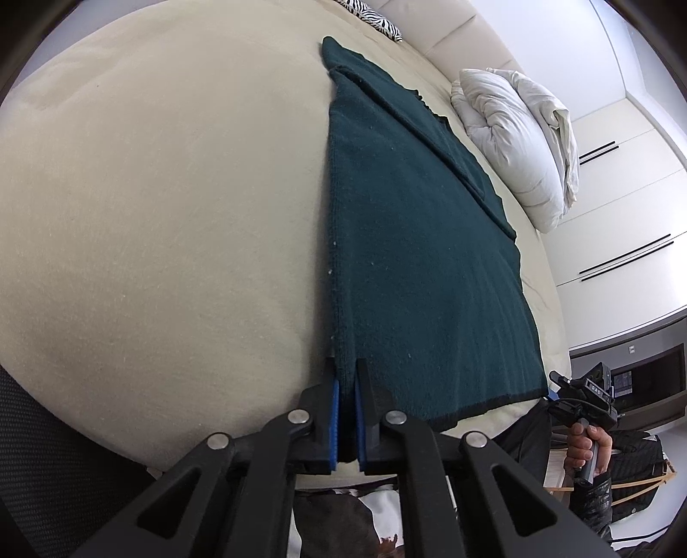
Find the real distance, not the image one, between the surface at 154,173 and the surface at 159,153. about 0.5 inches
If I drew a straight line from the surface at 418,215 to the surface at 198,272, how long would it be? about 7.3 inches
please estimate depth for the surface at 154,173 about 3.7 inches
